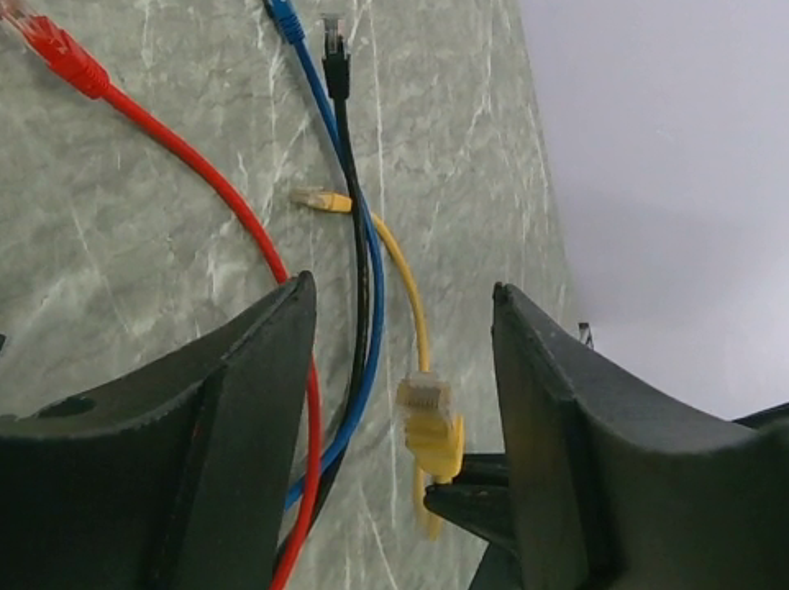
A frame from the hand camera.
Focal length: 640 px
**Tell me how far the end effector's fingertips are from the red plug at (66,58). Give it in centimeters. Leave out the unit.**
13.6

